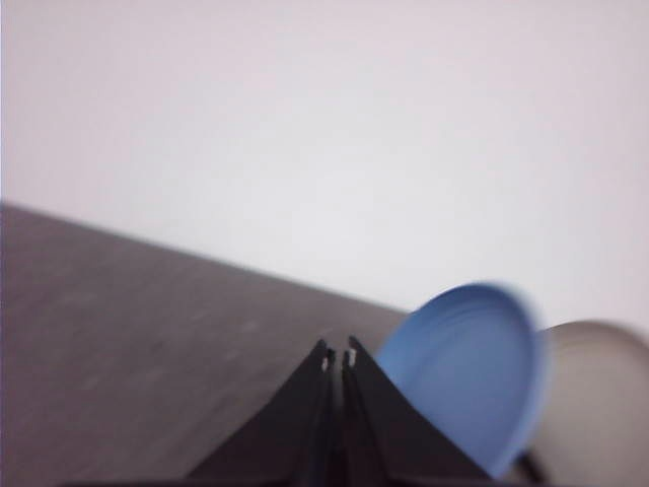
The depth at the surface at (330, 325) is 66.9 centimeters.
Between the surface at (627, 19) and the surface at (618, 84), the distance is 9.3 centimeters.
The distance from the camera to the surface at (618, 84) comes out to 71.8 centimeters.
